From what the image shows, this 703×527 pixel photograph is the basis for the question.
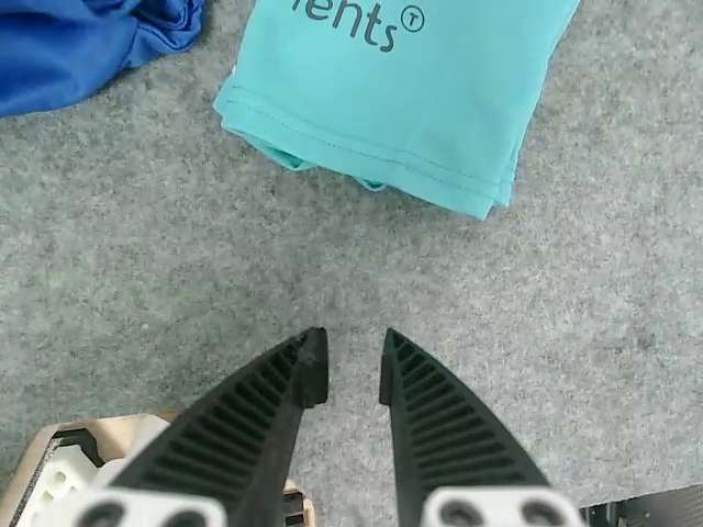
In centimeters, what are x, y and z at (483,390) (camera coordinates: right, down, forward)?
(6.8, 7.1, 27.9)

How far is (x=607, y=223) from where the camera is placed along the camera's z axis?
0.283 m

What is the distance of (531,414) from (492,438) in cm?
21.5

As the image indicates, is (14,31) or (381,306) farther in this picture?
(381,306)

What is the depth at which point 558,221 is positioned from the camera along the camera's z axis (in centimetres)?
27.6

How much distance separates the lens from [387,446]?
0.881 feet

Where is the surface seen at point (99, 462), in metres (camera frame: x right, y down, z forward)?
(-0.125, 0.095, 0.236)

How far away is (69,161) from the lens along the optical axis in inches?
8.57

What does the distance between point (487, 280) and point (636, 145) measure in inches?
4.56

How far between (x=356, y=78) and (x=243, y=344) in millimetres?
136

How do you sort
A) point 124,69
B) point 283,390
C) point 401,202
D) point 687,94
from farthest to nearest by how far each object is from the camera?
1. point 687,94
2. point 401,202
3. point 124,69
4. point 283,390

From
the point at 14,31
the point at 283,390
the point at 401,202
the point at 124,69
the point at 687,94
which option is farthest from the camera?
the point at 687,94

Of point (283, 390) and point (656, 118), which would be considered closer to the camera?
point (283, 390)

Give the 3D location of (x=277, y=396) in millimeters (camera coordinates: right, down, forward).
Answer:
(-19, 29, 108)

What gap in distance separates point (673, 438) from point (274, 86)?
0.316 meters

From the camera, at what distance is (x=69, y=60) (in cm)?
19.9

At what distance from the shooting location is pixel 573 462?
0.977ft

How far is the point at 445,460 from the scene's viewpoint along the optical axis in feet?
0.289

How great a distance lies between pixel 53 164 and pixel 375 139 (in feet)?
0.462

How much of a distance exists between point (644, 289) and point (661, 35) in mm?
144

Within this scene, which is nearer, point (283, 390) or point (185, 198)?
point (283, 390)

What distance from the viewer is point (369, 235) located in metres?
0.252

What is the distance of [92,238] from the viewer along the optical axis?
22.3 cm
